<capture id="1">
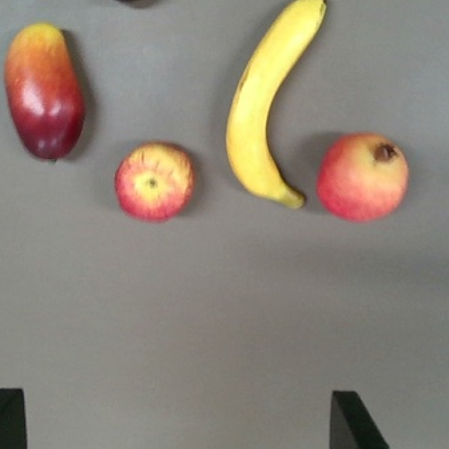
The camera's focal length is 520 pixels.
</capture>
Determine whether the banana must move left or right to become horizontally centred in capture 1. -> left
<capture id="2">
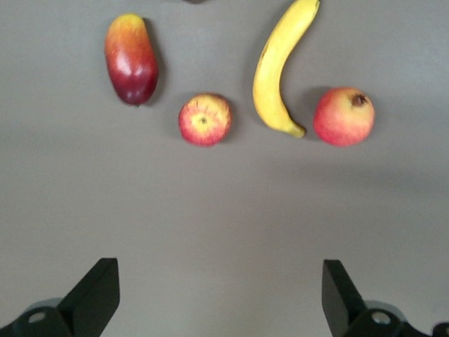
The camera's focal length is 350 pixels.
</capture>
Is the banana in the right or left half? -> right
